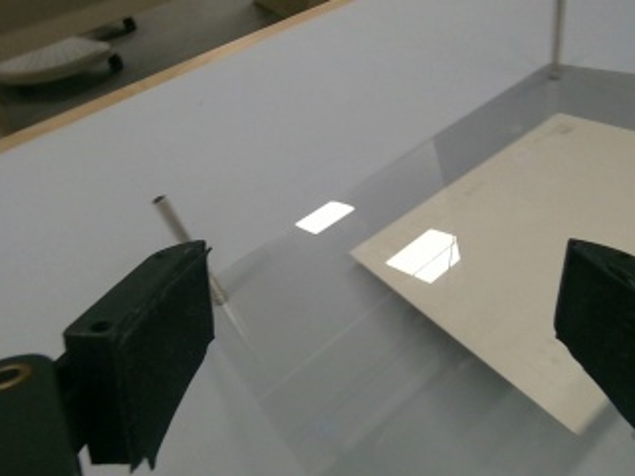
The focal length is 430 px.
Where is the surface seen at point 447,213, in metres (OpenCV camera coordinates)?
(0.079, -0.015, 0.257)

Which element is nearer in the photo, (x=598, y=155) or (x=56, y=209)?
(x=598, y=155)

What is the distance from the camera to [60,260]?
27.2 centimetres

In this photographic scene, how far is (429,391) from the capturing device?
0.632ft

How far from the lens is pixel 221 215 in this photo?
0.918ft

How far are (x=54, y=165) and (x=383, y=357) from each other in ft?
0.94

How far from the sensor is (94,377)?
0.212 ft

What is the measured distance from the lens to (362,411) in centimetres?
19.1

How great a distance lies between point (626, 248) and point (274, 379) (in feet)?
0.65

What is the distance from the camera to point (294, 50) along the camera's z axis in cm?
40.7

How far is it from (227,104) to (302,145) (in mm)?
91

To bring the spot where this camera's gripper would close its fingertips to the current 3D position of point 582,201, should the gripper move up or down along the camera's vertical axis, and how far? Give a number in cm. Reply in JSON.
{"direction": "up", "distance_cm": 3.0}

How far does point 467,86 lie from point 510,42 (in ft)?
0.27

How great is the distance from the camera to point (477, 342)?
0.20 m

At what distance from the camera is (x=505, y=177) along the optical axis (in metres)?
0.27

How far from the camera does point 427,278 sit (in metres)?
0.23

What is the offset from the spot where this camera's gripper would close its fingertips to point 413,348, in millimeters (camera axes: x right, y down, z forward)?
(32, 46, 94)

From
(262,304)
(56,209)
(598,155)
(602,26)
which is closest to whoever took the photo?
(262,304)

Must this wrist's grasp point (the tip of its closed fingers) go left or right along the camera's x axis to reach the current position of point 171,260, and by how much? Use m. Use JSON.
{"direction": "left", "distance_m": 0.044}

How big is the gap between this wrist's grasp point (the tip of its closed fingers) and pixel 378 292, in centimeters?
11.9

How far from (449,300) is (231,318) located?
0.376ft

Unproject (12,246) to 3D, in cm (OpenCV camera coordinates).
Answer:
(-19.5, 0.6, 28.4)

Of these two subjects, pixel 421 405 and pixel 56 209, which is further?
pixel 56 209

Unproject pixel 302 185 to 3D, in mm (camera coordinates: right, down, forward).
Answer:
(-10, -35, 288)

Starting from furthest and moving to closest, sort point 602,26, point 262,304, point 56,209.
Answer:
point 602,26, point 56,209, point 262,304

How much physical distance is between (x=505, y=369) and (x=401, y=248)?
0.08 metres

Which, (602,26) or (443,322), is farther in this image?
(602,26)
